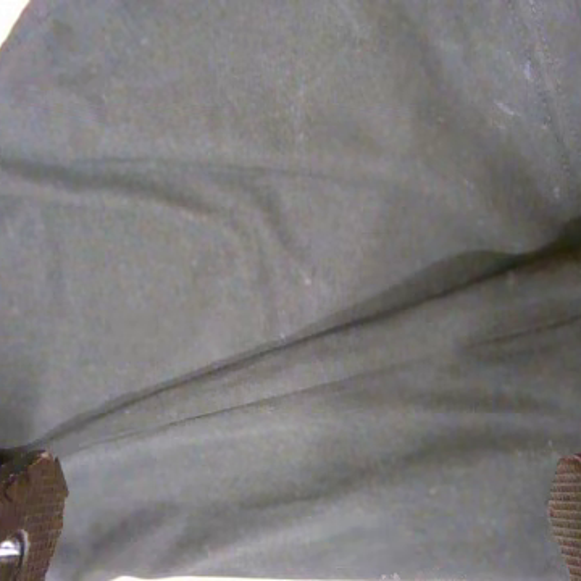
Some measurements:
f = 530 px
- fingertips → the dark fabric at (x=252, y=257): 16.3 centimetres
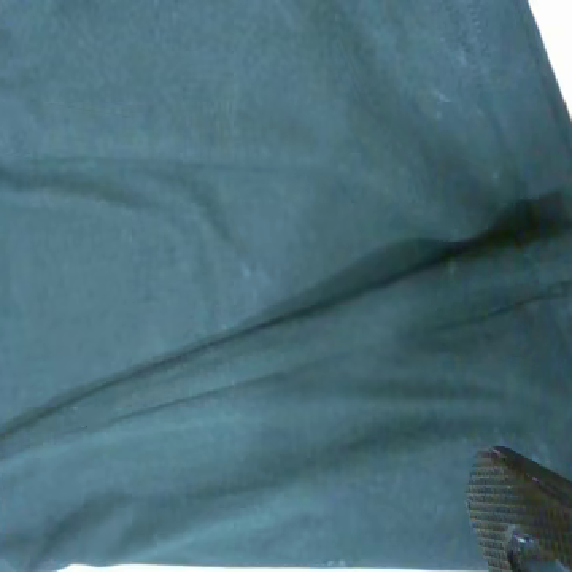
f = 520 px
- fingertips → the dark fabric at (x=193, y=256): 16.2 centimetres
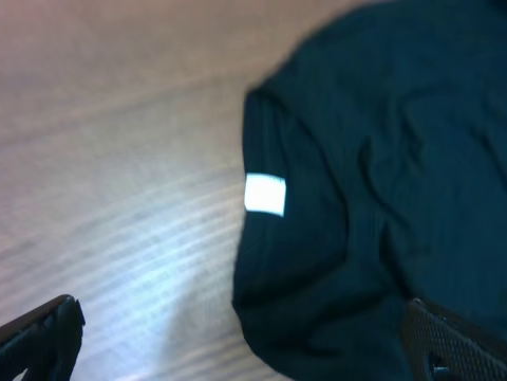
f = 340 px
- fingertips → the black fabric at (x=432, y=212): 24.7 centimetres
